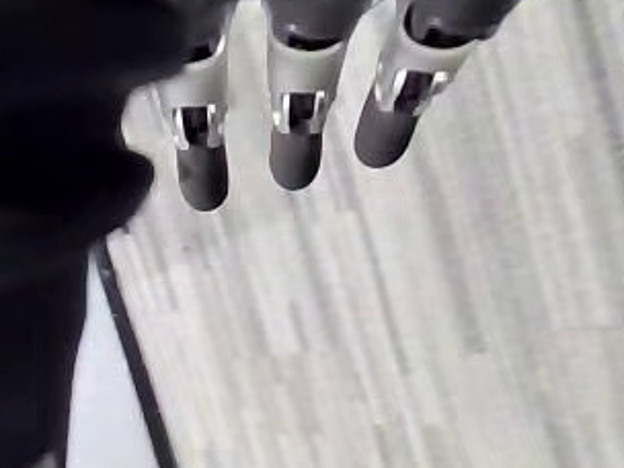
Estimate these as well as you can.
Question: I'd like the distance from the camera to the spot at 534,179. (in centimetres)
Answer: about 65.5 centimetres

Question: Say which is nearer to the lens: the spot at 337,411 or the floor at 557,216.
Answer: the floor at 557,216

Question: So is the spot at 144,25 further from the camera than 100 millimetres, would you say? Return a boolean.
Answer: false

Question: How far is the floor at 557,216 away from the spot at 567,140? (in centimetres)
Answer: about 7.2 centimetres

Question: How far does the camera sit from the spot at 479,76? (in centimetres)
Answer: about 66.3 centimetres

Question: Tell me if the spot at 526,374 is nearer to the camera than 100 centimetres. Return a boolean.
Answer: true

